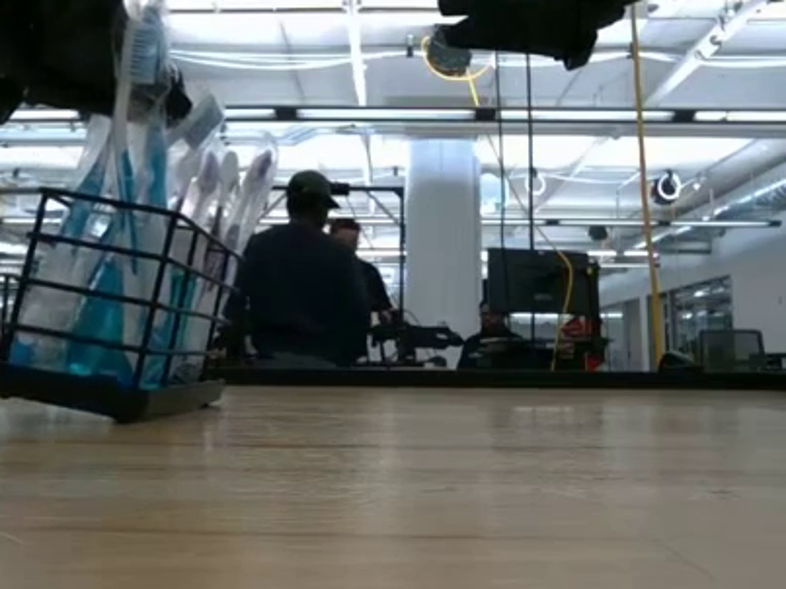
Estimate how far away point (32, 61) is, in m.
0.335
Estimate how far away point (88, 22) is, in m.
0.315
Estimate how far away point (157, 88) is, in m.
0.335
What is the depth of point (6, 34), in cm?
33.0
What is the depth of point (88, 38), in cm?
31.4
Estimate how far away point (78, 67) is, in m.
0.308
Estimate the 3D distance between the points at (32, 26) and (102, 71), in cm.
6.7
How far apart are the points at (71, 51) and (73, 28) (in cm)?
1.4
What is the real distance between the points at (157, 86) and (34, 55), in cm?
6.8
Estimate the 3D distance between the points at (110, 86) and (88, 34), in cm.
2.6
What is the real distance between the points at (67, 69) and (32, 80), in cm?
4.8
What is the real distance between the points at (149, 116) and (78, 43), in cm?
5.8
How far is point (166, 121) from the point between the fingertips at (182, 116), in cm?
1.0
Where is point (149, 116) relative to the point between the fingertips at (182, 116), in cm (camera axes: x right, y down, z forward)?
-1.8, 0.1, -0.2
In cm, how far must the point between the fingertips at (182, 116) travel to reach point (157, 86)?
2.6
